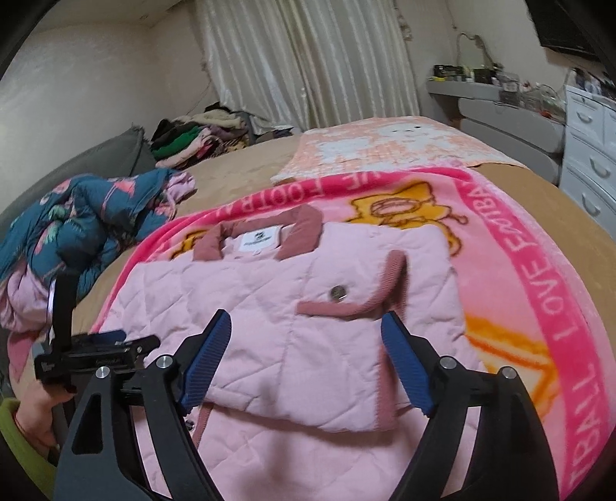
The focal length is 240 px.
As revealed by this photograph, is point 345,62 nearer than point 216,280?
No

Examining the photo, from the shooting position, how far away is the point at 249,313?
0.209m

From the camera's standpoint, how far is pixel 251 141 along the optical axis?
87.95 inches

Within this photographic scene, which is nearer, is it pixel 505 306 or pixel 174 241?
pixel 505 306

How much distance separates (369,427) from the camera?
107mm

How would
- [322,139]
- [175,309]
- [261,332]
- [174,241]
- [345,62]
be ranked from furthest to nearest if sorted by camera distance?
[345,62], [322,139], [174,241], [175,309], [261,332]

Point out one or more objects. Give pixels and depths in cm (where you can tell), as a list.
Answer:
- peach patterned cloth [385, 147]: 74.3 cm
- blue floral padded coat [85, 224]

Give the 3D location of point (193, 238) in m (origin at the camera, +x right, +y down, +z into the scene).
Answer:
(-0.270, -0.036, 0.524)

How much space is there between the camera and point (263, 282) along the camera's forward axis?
0.769ft

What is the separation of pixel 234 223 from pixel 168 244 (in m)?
0.223

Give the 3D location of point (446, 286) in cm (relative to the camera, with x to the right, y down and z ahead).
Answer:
(13.0, 3.1, 19.1)

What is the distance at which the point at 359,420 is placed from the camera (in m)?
0.112

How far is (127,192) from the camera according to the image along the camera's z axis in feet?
2.155

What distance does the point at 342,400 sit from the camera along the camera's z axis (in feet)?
0.417

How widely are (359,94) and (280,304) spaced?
8.410 feet

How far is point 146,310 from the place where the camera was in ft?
0.842

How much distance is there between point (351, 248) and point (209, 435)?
0.274 m

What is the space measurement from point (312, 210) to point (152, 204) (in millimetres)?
716
